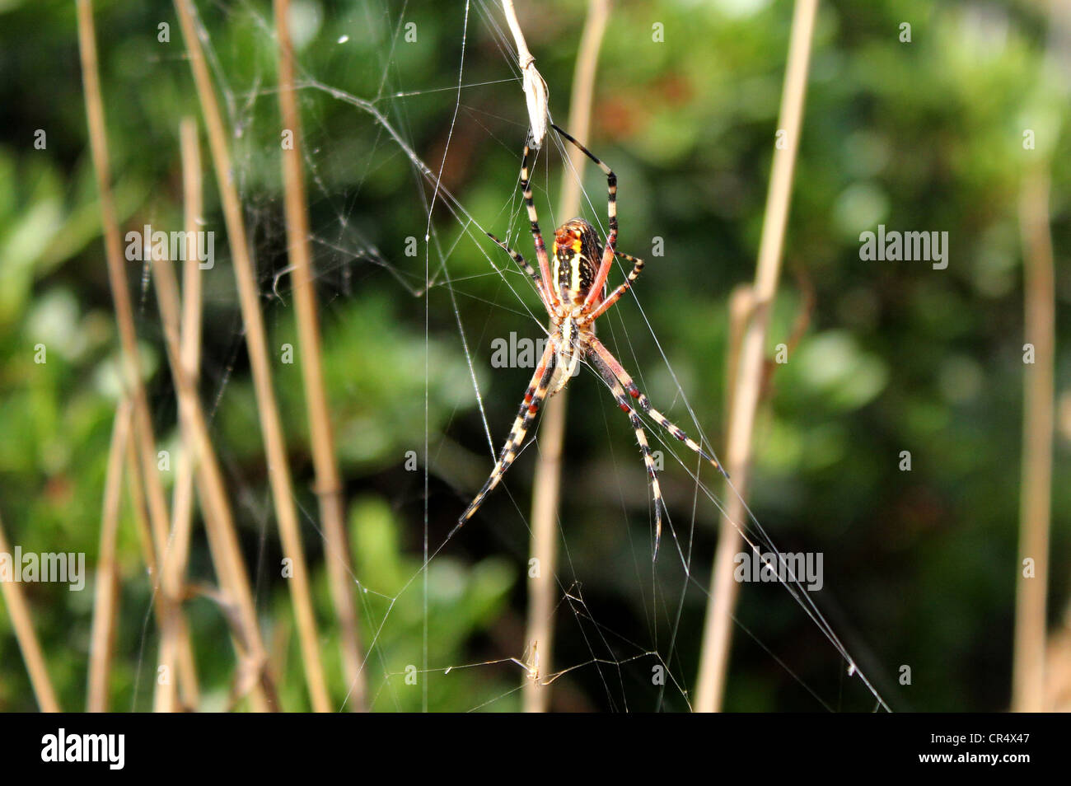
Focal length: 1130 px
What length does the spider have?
Roughly 5.3 cm.

